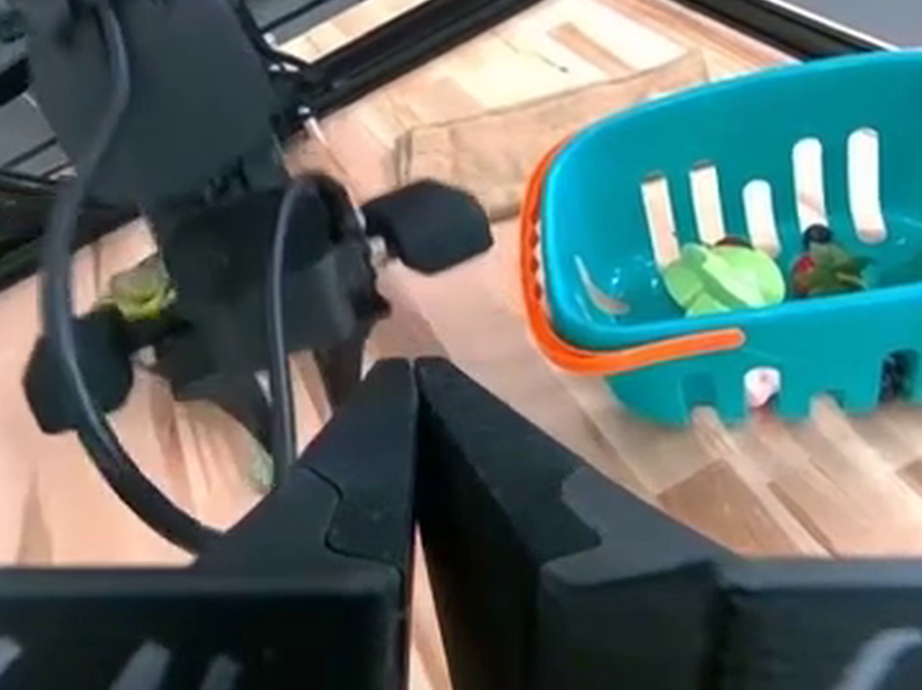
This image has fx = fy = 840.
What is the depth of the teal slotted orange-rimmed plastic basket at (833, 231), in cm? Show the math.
Actual size ≈ 17.1 cm
Edges: (810, 64), (858, 411)
Apparent size = √((858 − 810)² + (411 − 64)²) = 350 px
Distance = focal length × actual size ÷ apparent size = 840 × 17.1 ÷ 350 = 41.0 cm
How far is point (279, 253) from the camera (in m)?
0.28
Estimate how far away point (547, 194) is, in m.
0.44
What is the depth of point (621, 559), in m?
0.06
